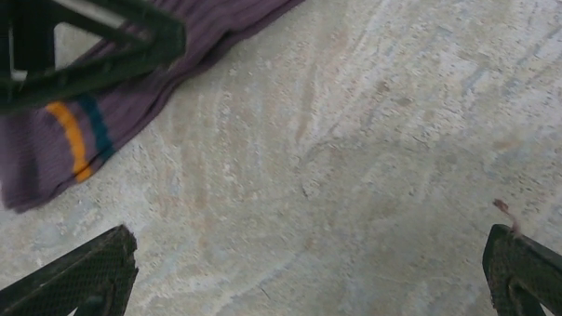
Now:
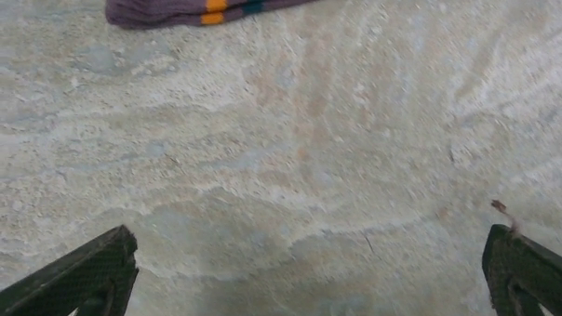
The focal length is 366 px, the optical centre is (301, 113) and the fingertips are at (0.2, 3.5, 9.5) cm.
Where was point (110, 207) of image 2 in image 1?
out of view
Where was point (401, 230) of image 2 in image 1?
[284, 271]
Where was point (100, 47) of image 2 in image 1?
[47, 225]
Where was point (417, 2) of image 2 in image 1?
[249, 70]
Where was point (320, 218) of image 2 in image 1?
[227, 289]
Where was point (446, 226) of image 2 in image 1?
[314, 253]
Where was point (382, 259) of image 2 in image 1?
[277, 301]
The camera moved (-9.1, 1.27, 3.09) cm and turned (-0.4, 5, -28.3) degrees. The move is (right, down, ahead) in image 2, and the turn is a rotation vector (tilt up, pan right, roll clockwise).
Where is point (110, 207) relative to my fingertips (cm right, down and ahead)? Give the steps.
Same point in image 1: out of view, so can't triangulate
Depth ~ 14.1 cm
Right of the camera ~ -7.5 cm
Down from the camera ~ 3.7 cm
From the fingertips = (right, down, depth) - fingertips = (-7.5, 3.7, 14.1) - (0.2, 3.5, 9.5) = (-7.7, 0.2, 4.6) cm
Would the fingertips close on that exact spot? no
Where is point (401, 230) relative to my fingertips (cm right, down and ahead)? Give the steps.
Same point in image 1: (284, 271)
Lens distortion: small
With the camera's turn undone = (284, 271) rotated by (0.4, -5, 28.3) degrees = (180, 236)
Shift in x = 180 - 401 = -221 px
Pixels from centre = 180 - 301 = -121 px
Depth = (focal length * move right - pixels from centre * move ahead) / shift = (366 * (-9.1) - (-121) * 3.09) / (-221) = (-3330.6 - (-373.89)) / (-221) = -2956.71 / (-221) = 13.4 cm
Right of the camera = (x - centre x) * depth / focal length = (401 - 301) * 13.4 / 366 = 3.7 cm
Down from the camera = (y - centre y) * depth / focal length = (230 - 113) * 13.4 / 366 = 4.3 cm
From the fingertips = (right, down, depth) - fingertips = (3.7, 4.3, 13.4) - (0.2, 3.5, 9.5) = (3.5, 0.8, 3.9) cm
Would the fingertips close on that exact spot? no
